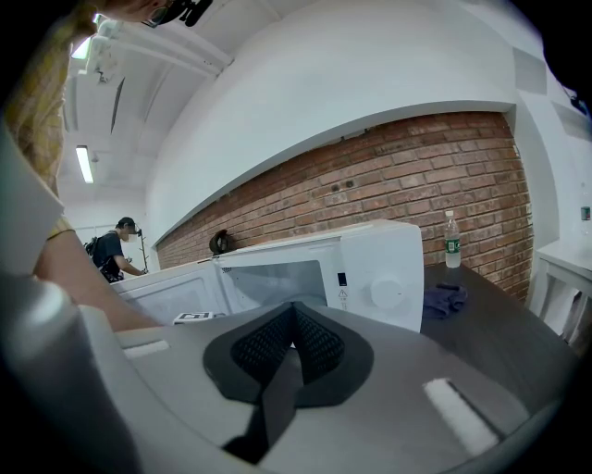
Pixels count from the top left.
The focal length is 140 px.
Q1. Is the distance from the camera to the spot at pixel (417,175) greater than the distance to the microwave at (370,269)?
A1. Yes.

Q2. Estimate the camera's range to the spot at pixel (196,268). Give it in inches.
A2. About 11.8 inches from the camera.

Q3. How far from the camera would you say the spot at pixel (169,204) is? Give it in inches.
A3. It's about 58.7 inches away.

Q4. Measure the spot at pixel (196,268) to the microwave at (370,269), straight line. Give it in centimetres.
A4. The distance is about 37.0 centimetres.

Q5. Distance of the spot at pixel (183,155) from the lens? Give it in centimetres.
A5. Maybe 118.0 centimetres.

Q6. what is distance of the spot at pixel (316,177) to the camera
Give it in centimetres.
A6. It's about 70.1 centimetres away.

